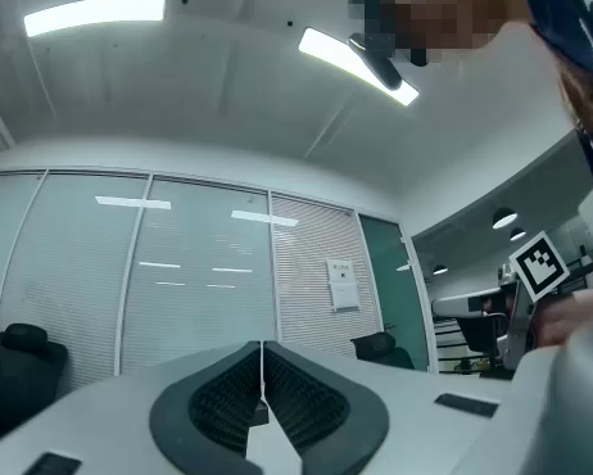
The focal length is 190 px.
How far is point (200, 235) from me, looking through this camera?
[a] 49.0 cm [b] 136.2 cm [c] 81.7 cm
[b] 136.2 cm
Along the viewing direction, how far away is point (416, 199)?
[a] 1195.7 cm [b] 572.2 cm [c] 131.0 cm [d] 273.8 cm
[d] 273.8 cm
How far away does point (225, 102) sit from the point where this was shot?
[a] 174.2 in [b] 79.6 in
[b] 79.6 in
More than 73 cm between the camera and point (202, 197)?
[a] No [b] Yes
[b] Yes
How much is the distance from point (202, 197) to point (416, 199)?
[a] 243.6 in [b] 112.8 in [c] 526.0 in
[b] 112.8 in
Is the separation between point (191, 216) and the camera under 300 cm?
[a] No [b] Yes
[b] Yes
